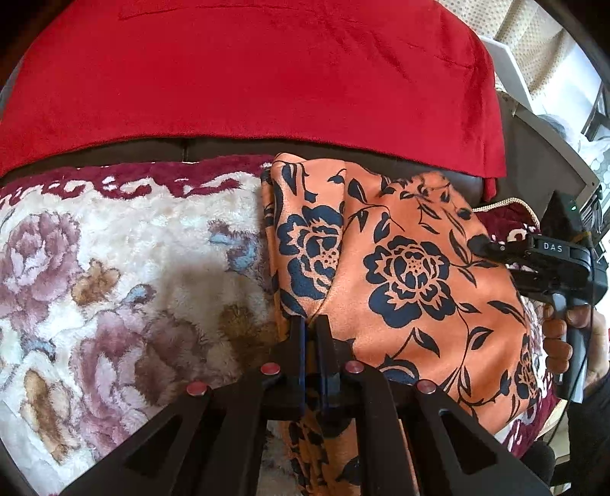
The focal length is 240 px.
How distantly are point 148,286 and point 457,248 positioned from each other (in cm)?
26.3

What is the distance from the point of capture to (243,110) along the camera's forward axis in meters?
0.27

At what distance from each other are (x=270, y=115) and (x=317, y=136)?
0.244ft

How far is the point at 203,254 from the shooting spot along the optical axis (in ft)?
0.55

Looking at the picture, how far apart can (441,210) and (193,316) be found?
0.24 meters

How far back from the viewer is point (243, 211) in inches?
7.80

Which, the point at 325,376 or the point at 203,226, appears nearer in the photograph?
the point at 325,376

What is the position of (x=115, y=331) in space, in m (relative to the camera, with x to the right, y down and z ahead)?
(-0.133, 0.051, 0.121)

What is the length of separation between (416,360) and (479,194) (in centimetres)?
53.7

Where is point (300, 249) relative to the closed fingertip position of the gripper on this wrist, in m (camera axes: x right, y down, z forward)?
(-0.002, -0.040, 0.004)

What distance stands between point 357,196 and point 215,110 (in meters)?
0.23

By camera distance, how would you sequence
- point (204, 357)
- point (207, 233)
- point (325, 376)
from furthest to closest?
point (207, 233), point (204, 357), point (325, 376)

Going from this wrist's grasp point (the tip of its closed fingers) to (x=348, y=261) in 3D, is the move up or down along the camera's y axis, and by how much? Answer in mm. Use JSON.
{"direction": "up", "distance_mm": 34}

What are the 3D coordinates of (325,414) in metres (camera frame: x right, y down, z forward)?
(0.007, 0.050, 0.064)

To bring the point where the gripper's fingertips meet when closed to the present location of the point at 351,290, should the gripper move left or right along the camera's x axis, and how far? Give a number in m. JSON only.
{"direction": "right", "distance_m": 0.028}

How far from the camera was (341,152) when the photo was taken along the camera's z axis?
0.33 m

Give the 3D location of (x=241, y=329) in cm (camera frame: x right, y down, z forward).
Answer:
(-4.0, 4.4, 14.1)

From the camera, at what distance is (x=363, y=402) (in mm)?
60

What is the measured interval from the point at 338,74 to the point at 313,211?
27.7 cm

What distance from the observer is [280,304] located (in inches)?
5.01

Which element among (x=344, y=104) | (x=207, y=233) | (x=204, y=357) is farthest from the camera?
(x=344, y=104)

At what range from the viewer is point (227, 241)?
178mm

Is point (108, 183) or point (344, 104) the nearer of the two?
point (108, 183)

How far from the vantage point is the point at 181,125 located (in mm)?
251

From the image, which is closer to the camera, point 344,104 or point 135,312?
point 135,312

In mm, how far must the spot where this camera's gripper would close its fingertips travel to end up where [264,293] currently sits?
38

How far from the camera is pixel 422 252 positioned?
0.17m
